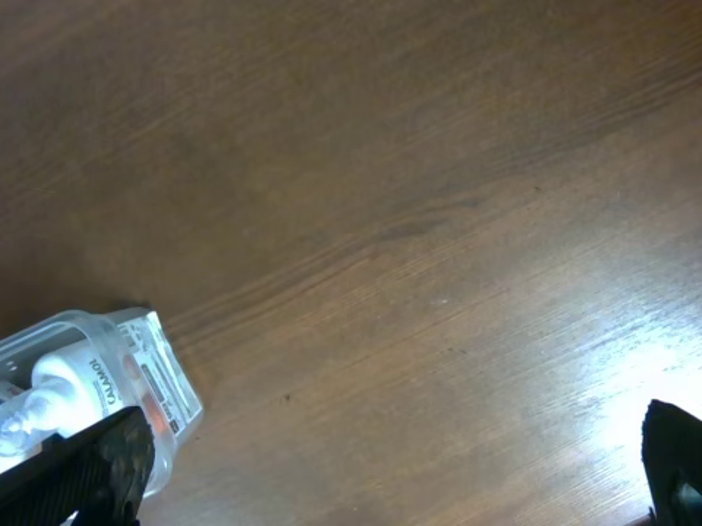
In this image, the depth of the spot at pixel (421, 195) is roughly 38.4 cm.
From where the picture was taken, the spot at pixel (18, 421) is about 28.8 cm away.
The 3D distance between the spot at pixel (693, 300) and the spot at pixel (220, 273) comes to 39.4 cm.
